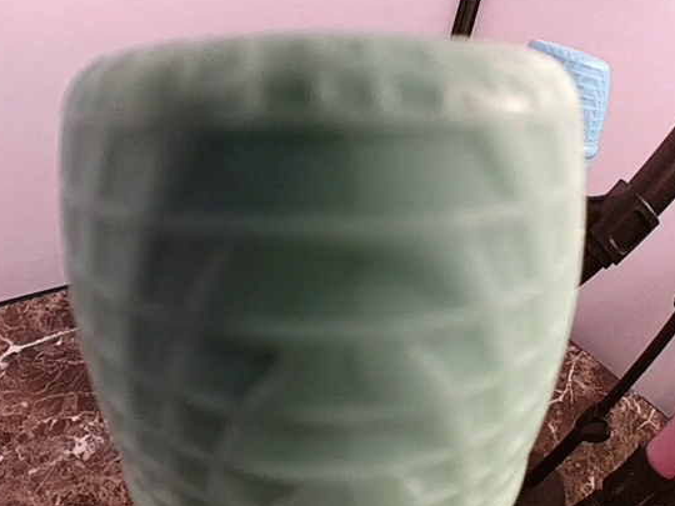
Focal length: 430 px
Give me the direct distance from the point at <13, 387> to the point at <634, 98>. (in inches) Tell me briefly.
37.5 inches or so.
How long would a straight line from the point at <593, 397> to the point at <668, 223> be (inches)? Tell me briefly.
Approximately 12.3 inches.
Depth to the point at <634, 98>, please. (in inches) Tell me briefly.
Roughly 22.3 inches.
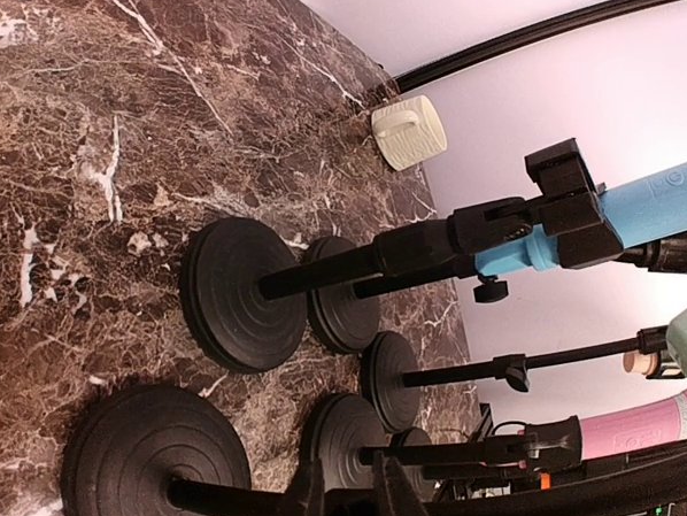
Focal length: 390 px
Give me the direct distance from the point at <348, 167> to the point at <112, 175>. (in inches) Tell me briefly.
12.0 inches or so.
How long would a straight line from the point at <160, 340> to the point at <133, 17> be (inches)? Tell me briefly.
Approximately 9.3 inches.
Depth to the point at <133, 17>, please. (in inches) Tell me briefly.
Roughly 9.0 inches.
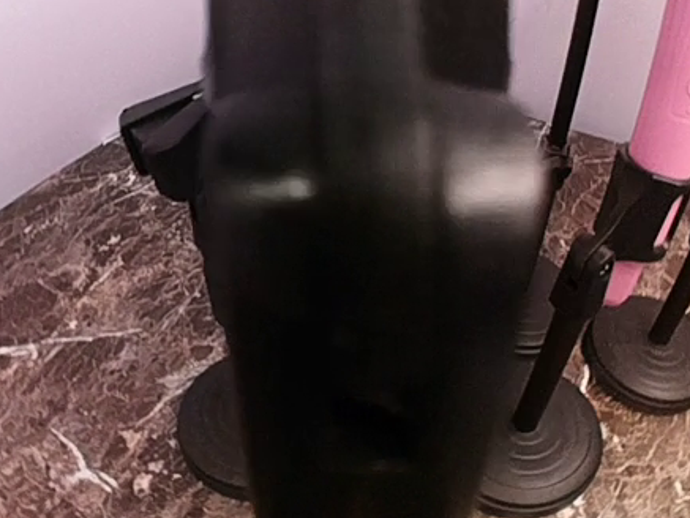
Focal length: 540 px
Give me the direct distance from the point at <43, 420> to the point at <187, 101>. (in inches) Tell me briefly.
10.7 inches or so.
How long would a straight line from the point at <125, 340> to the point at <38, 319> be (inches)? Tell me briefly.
Approximately 3.5 inches.
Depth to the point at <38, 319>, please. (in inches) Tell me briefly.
Roughly 15.9 inches.
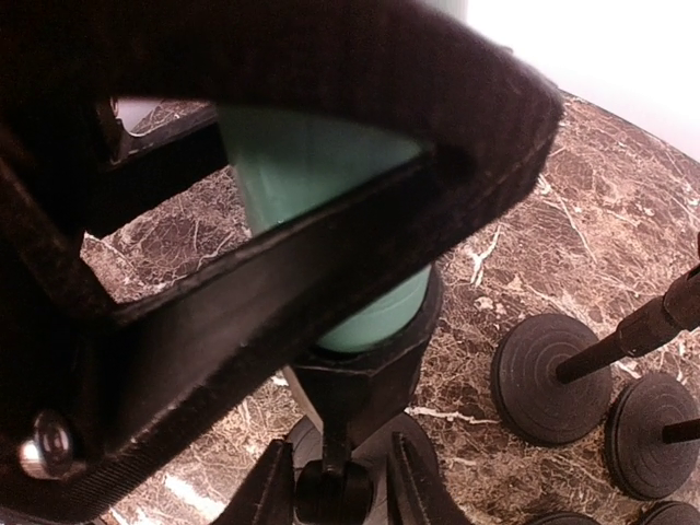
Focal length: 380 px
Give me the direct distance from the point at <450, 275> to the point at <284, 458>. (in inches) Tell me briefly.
10.2 inches or so.
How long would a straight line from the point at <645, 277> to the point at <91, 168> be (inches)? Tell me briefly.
Approximately 17.0 inches.
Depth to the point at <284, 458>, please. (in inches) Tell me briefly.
Roughly 3.1 inches.
